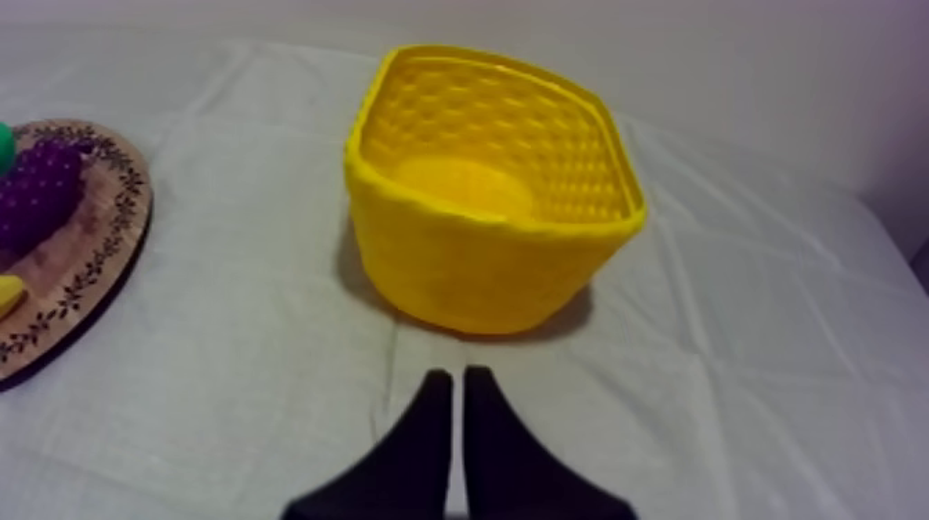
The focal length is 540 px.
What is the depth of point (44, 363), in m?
0.243
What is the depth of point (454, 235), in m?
0.274
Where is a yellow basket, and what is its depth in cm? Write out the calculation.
Location: (470, 263)
Edges: (346, 142), (619, 248)
Apparent size = sqrt((619 - 346)**2 + (248 - 142)**2) = 293 px
Actual size ~ 16.3 cm
Distance from the camera = focal length * actual size / apparent size = 540 * 16.3 / 293 = 30.0 cm
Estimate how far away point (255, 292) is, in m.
0.326
